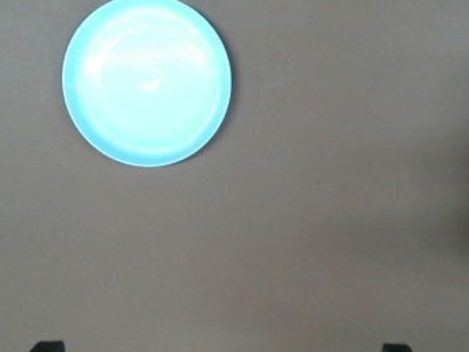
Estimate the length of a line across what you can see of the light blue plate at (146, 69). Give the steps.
Physical size ~ 18.4 cm
Opposite edges: (62, 80), (231, 80)
Apparent size = 231 - 62 = 169 px
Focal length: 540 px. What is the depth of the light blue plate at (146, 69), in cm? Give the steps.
Depth = focal length * physical size / apparent size = 540 * 18.4 / 169 = 58.8 cm
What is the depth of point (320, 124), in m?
0.598
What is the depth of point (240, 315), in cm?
63.4
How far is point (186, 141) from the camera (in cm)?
59.5
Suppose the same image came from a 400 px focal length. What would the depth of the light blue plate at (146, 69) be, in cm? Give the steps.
Depth = focal length * physical size / apparent size = 400 * 18.4 / 169 = 43.6 cm
